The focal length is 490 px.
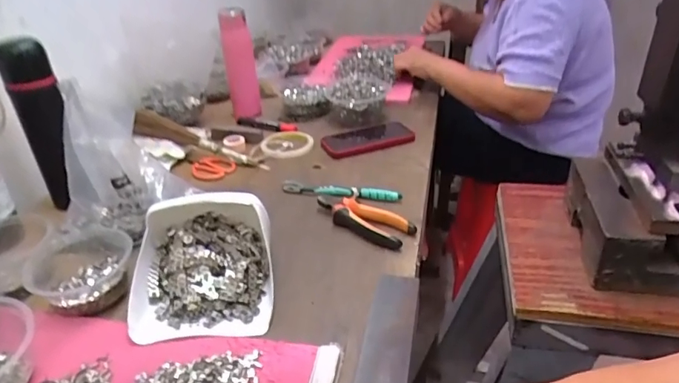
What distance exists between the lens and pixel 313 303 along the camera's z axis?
55.3 cm

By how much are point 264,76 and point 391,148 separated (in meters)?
0.411

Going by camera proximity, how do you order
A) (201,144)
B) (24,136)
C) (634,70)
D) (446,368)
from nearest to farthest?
1. (24,136)
2. (201,144)
3. (446,368)
4. (634,70)

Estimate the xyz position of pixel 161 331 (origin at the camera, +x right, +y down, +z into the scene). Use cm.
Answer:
(-18.6, 14.6, 50.8)

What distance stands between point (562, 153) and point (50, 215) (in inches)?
42.89

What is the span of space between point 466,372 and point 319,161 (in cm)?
60.8

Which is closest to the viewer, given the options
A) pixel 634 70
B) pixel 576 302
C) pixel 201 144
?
pixel 576 302

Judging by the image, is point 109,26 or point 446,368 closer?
point 109,26

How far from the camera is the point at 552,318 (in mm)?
575

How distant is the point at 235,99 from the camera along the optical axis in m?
1.068

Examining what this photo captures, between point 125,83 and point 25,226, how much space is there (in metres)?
0.414

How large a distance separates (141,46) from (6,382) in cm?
66.0

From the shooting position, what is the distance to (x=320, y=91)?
1007 millimetres

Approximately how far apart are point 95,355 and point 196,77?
68.6cm

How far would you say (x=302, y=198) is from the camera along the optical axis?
2.440ft

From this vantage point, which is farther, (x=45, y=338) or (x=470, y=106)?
(x=470, y=106)

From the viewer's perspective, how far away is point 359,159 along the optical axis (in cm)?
85.3

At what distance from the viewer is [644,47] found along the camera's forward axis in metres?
1.917

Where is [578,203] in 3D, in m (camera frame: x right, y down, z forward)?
(0.335, 0.016, 0.681)

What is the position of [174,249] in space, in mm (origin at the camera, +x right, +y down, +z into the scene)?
(-193, 67, 568)

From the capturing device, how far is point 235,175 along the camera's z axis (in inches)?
32.52

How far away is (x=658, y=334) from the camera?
552 mm

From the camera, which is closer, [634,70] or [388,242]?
[388,242]
